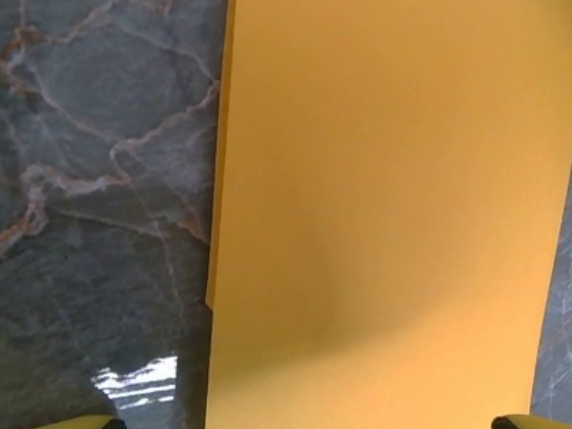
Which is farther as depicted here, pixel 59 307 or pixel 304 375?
pixel 304 375

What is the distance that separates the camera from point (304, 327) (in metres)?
0.11

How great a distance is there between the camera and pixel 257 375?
105mm

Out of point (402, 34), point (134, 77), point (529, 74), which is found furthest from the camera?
point (529, 74)

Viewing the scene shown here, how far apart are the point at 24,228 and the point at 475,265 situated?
9.7 cm

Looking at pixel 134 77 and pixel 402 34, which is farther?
pixel 402 34

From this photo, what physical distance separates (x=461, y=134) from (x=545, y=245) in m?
0.05

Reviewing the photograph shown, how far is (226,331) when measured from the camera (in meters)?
0.10

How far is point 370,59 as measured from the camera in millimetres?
102

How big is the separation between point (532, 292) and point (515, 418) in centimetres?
6.9

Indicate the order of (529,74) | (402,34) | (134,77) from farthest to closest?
1. (529,74)
2. (402,34)
3. (134,77)

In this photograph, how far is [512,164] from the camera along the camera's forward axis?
0.423 feet

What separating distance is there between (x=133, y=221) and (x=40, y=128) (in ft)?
0.06

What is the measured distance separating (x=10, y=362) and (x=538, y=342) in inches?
5.19

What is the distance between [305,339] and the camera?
0.11m

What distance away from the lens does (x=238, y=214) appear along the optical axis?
9.5 centimetres

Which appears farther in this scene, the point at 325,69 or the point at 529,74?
the point at 529,74

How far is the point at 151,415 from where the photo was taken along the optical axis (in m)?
0.10

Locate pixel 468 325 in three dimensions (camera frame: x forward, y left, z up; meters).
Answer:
(0.134, -0.044, -0.027)

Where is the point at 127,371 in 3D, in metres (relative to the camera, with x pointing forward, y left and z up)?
(0.091, 0.026, -0.026)

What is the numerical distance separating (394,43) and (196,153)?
0.142 feet

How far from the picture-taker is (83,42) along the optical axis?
3.02 inches

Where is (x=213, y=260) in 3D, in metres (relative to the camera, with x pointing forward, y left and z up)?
(0.095, 0.012, -0.008)
